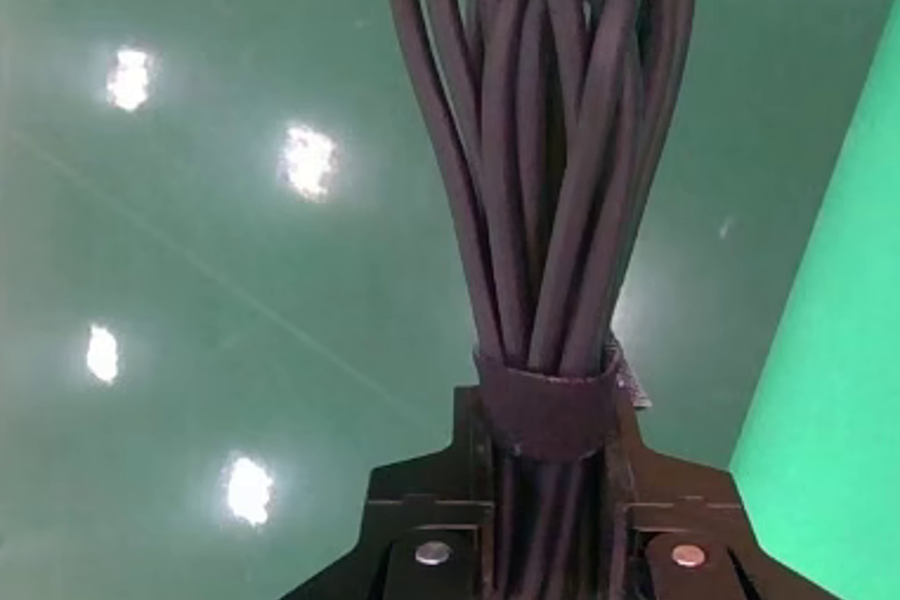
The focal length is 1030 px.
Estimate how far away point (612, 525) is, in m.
0.14
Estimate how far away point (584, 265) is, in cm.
13.8
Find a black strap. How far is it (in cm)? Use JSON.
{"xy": [549, 414], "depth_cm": 14.3}
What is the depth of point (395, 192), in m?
0.57
